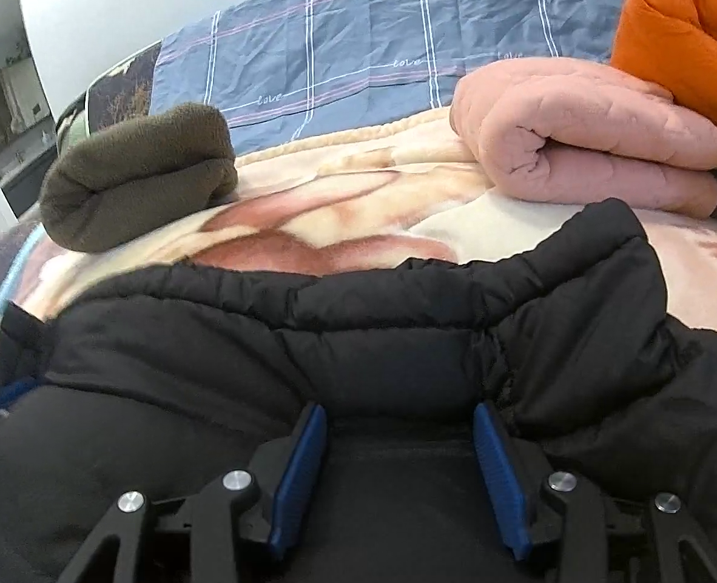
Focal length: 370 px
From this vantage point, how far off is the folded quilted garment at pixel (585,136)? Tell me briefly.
The distance from the camera to the folded quilted garment at pixel (585,136) is 209 millimetres.
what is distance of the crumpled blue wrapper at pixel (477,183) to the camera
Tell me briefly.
This image doesn't seem to have a crumpled blue wrapper in it.
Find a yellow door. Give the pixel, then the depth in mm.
This photo doesn't show any yellow door.
